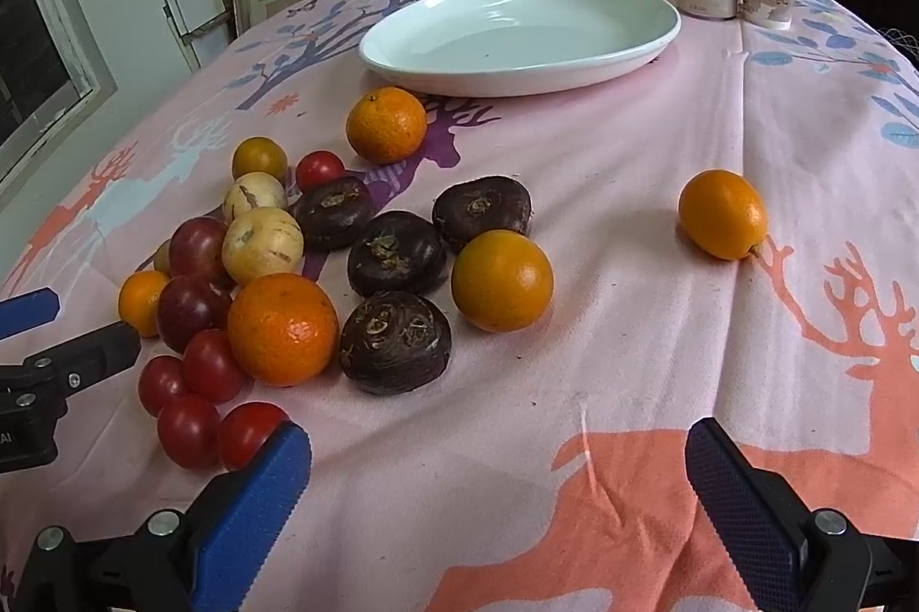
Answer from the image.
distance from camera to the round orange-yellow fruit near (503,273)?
Approximately 6.4 inches
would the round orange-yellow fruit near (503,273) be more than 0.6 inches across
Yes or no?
Yes
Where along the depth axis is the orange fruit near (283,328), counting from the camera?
Approximately 6.2 inches
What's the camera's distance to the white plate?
Approximately 14.2 inches
